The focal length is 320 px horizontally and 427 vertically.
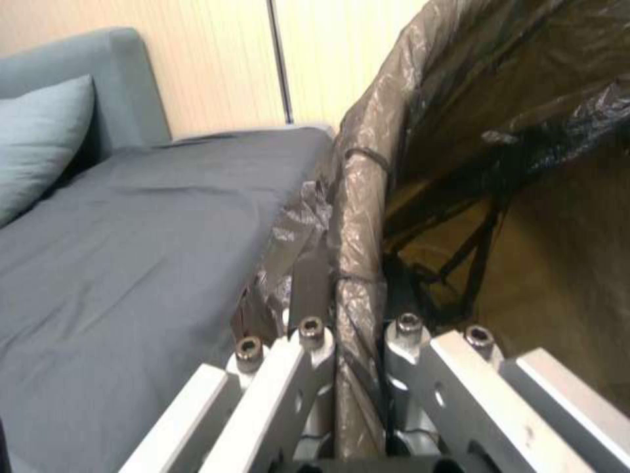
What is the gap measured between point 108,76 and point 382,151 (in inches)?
42.47

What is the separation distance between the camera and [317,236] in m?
0.15

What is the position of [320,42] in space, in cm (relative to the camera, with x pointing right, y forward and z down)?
(1.8, 83.8, -38.8)

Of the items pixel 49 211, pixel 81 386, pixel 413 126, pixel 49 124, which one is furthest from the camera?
pixel 49 124

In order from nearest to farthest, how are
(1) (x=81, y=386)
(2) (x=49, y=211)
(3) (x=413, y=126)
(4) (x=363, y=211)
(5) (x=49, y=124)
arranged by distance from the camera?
(4) (x=363, y=211), (3) (x=413, y=126), (1) (x=81, y=386), (2) (x=49, y=211), (5) (x=49, y=124)

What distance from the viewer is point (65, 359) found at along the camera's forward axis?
0.36 metres

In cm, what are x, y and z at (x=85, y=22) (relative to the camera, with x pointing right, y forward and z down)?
(-73.4, 103.0, -53.0)

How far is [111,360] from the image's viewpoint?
1.139 ft

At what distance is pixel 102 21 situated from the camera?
1.01m

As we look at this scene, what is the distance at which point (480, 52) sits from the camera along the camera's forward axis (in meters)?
0.15

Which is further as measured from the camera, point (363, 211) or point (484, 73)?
point (484, 73)

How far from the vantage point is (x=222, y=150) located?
83.3 cm

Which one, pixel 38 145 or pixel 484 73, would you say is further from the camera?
pixel 38 145

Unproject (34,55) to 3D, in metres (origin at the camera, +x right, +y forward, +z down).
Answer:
(-0.873, 1.002, -0.437)

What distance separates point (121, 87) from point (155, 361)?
2.764ft

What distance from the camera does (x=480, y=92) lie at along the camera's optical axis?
6.46 inches

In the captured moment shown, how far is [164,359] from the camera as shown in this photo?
34.6 centimetres

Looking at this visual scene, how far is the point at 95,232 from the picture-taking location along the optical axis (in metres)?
0.61

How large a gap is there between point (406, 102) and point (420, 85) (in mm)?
11

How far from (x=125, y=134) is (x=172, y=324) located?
81.9cm

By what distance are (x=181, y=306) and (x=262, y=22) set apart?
0.68 meters

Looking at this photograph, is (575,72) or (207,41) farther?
(207,41)

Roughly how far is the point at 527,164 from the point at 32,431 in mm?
437
